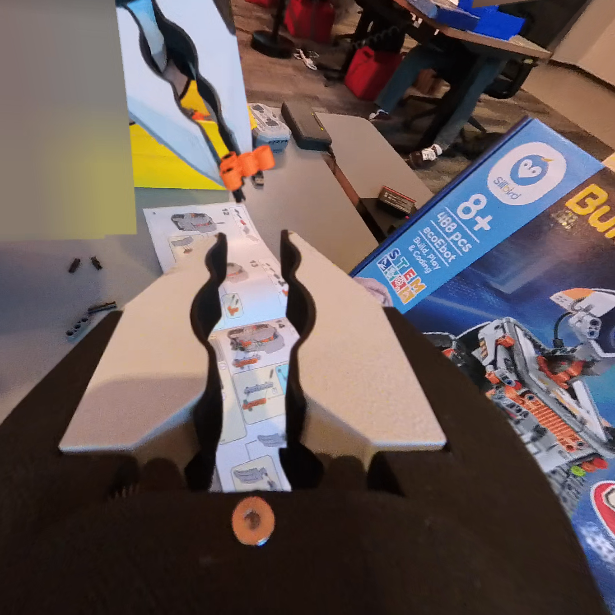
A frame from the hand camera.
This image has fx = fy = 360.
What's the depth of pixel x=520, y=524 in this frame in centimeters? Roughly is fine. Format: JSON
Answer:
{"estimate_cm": 6}
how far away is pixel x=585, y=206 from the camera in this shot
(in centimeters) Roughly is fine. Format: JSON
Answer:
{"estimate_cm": 25}
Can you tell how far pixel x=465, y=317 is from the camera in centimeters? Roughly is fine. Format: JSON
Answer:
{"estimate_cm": 29}
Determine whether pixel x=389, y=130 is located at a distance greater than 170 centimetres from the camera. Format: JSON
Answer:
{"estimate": true}
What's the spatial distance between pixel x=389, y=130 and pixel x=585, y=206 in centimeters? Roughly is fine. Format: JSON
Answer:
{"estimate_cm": 262}
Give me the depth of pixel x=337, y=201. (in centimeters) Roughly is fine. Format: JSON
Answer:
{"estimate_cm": 54}
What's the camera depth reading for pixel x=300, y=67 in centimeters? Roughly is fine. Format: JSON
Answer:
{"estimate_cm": 283}
